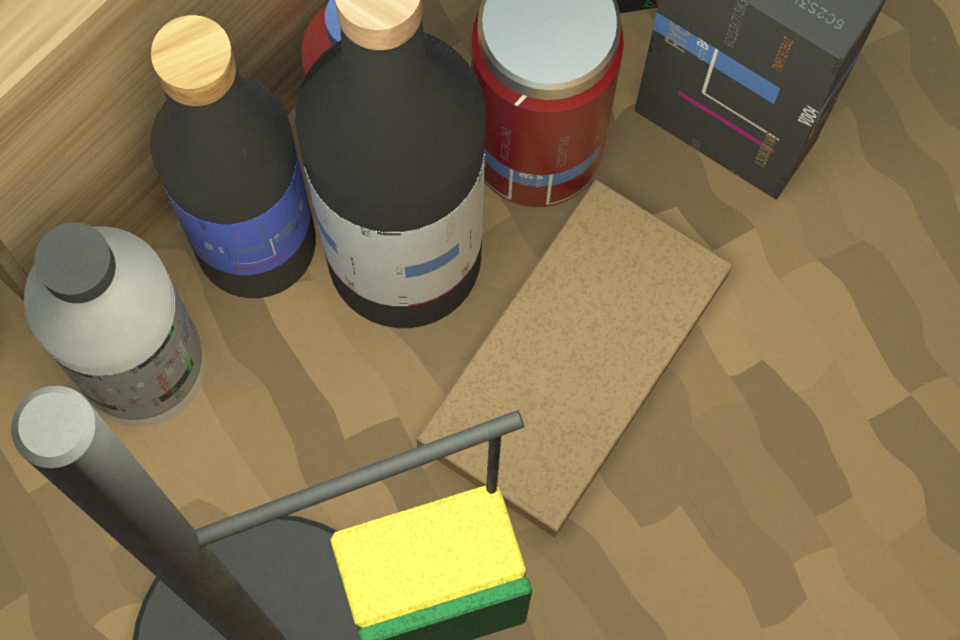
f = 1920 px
The distance from the camera to the box @ (579, 353) is 91.3 cm.
The distance from the camera to the bottle @ (395, 164) is 73.9 cm.
The distance from the camera to the point at (442, 204) is 77.6 cm.
The distance from the camera to the point at (419, 317) is 92.0 cm.
The distance from the camera to the point at (331, 570) is 89.0 cm.
The distance from the camera to the point at (777, 167) is 91.9 cm.
Comparing the point at (639, 169) and the point at (483, 143), the more distant object is the point at (639, 169).
From the viewpoint of this photo, the point at (296, 299) is 94.0 cm away.
